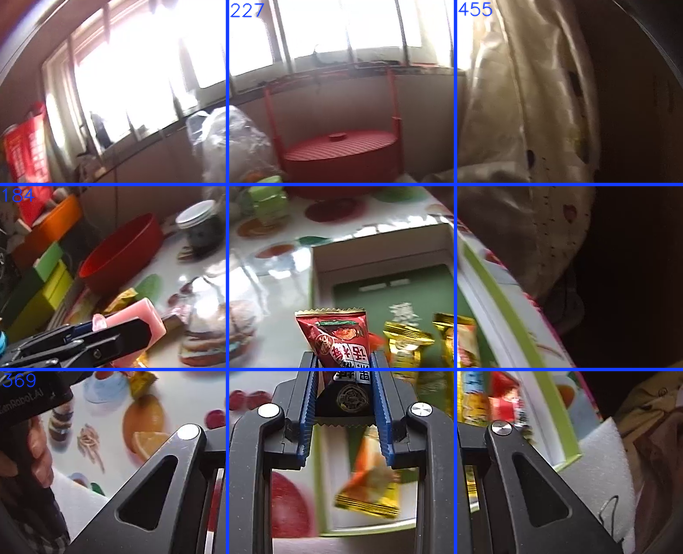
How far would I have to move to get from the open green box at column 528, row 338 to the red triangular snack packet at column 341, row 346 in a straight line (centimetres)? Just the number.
12.9
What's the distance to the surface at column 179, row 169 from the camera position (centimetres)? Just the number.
53.1
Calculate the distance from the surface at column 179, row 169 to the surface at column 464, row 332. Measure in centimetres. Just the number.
68.0
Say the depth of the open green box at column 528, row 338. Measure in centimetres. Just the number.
14.3
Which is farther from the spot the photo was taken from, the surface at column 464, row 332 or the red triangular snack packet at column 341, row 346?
surface at column 464, row 332
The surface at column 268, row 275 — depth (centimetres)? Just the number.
30.4
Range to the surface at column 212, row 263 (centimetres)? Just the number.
34.9
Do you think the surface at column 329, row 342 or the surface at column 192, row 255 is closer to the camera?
surface at column 329, row 342
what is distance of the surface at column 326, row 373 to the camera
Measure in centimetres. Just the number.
10.8
